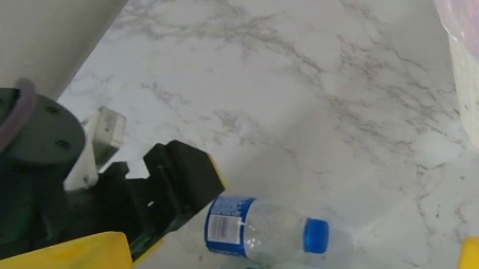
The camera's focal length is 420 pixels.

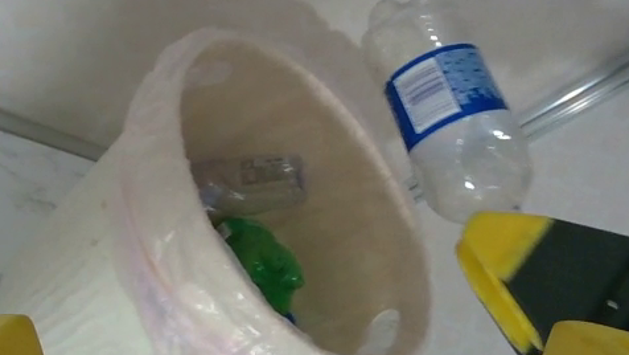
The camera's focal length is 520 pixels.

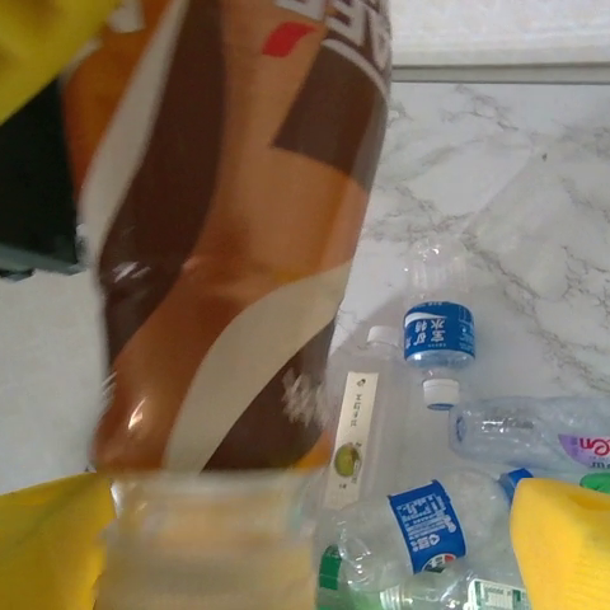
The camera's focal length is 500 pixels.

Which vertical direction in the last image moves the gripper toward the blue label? down
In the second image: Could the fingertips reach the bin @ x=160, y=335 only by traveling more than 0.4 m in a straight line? no
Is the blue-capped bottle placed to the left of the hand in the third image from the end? yes
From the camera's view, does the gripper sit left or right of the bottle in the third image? left
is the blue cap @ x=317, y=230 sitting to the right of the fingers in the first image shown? yes
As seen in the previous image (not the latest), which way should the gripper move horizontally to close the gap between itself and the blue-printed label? right
